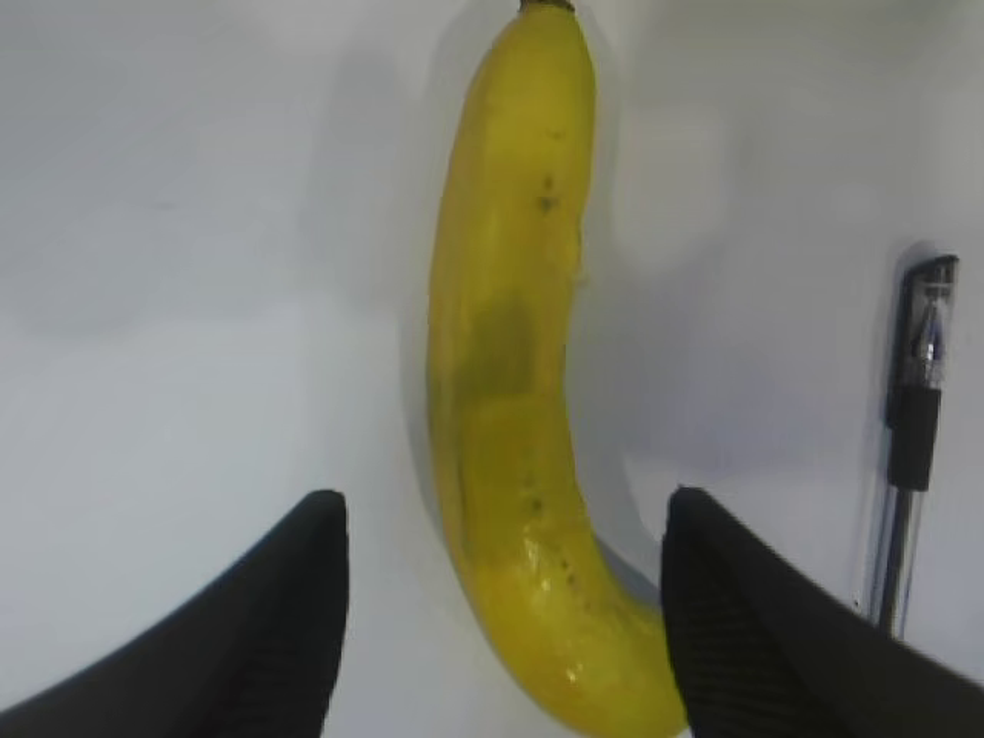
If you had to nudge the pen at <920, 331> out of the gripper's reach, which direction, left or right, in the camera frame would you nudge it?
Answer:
right
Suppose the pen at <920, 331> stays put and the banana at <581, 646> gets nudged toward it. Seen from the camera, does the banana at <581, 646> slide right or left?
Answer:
right
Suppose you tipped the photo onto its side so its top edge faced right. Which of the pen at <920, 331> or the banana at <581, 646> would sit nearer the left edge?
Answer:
the banana
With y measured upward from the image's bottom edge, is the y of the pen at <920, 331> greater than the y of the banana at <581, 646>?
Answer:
yes
